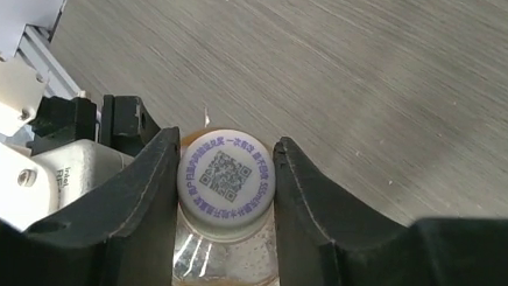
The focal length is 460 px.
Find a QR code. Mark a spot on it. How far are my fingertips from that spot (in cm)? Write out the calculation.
Where the fingertips would meet: at (227, 144), depth ≈ 14.9 cm
QR code: at (225, 176), depth ≈ 13.4 cm
Ahead = object depth - fingertip depth = 13.4 - 14.9 = -1.5 cm
Right of the fingertips ≈ 0.0 cm
Down from the fingertips ≈ 0.8 cm
Distance = √(ahead² + right² + down²) = √((-1.5)² + 0.0² + 0.8²) = 1.7 cm
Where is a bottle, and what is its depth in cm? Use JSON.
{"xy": [225, 264], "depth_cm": 15.6}
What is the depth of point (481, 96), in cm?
31.9
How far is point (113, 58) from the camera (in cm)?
57.7
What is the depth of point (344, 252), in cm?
5.4
